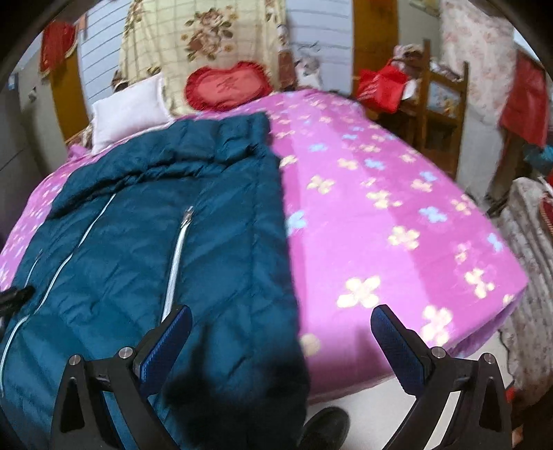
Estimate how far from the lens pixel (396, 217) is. Roughly 23.6 cm from the viewpoint.
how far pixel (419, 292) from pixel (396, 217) They're about 10.8 cm apart.
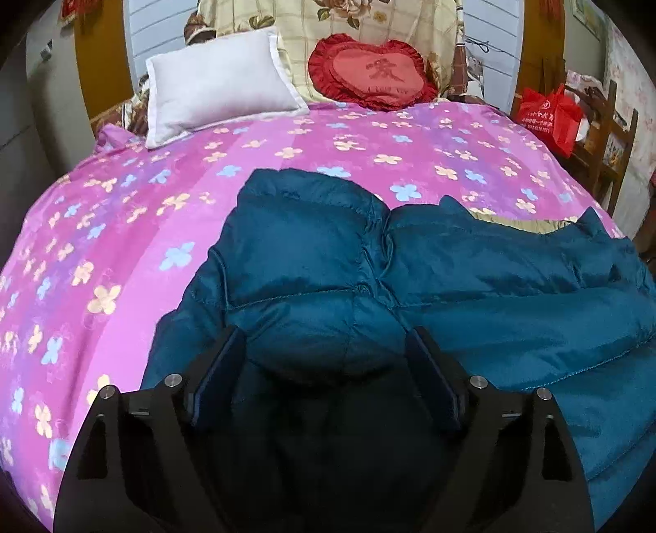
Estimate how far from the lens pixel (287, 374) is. Roughly 11.1 cm from the viewpoint.
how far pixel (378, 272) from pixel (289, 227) They're about 5.5 cm apart.
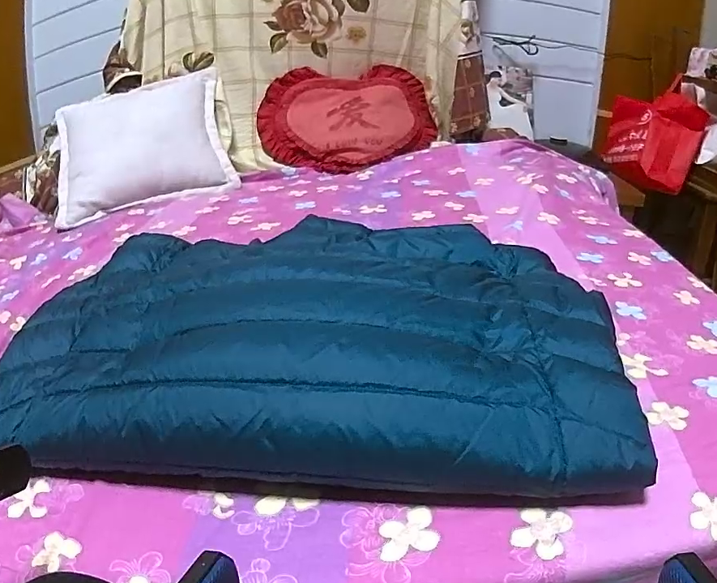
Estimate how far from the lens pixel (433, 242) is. Roughly 50.1 cm from the viewpoint.
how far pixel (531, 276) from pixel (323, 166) They're about 87.8 cm apart.
